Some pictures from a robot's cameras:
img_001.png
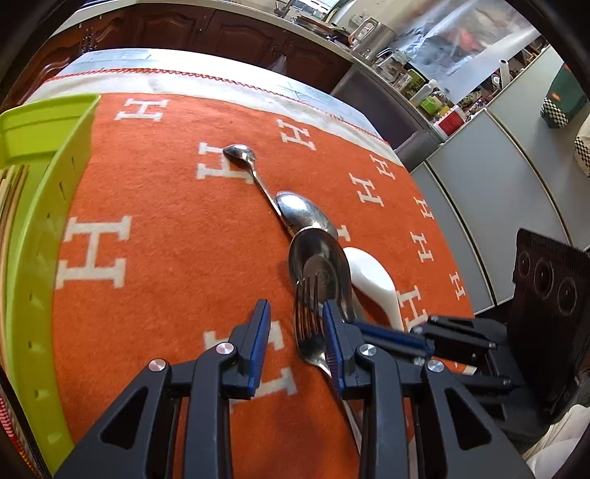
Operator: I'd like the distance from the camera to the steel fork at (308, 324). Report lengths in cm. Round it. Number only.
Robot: 13
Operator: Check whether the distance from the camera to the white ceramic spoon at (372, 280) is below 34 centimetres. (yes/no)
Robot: Yes.
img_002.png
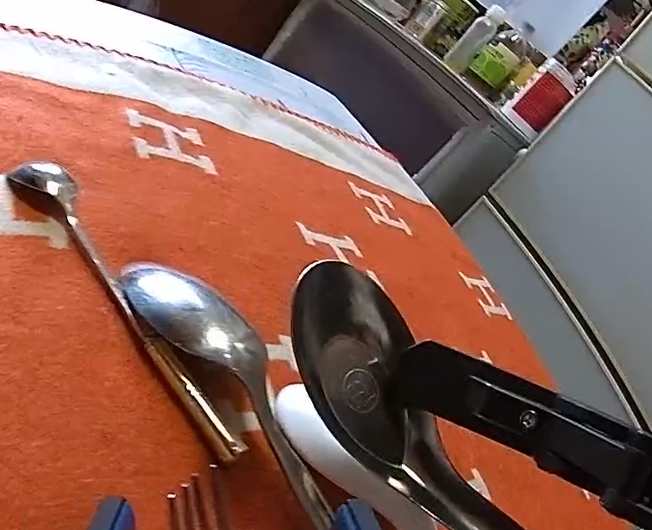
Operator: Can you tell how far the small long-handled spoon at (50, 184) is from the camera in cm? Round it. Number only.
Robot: 18
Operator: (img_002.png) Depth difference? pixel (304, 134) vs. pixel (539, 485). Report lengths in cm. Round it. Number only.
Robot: 15
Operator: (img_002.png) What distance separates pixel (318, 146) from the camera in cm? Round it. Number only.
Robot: 41
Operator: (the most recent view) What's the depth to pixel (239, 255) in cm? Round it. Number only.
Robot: 23
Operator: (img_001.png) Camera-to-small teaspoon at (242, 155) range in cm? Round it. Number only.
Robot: 17
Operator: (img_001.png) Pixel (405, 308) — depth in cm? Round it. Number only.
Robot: 20
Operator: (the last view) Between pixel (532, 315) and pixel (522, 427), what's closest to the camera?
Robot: pixel (522, 427)
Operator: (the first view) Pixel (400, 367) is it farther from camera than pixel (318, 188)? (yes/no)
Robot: No.
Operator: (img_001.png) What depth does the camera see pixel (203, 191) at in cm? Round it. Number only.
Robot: 15
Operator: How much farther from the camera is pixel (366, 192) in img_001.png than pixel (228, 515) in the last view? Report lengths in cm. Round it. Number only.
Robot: 13
